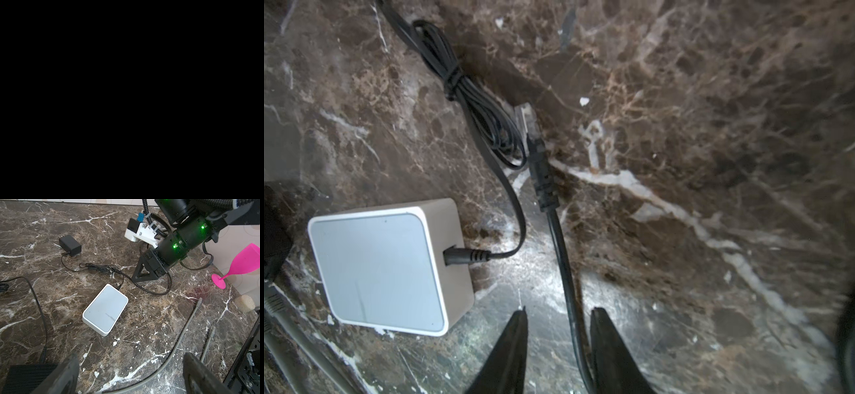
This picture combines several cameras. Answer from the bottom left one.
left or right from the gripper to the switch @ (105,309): left
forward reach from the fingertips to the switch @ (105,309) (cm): 18
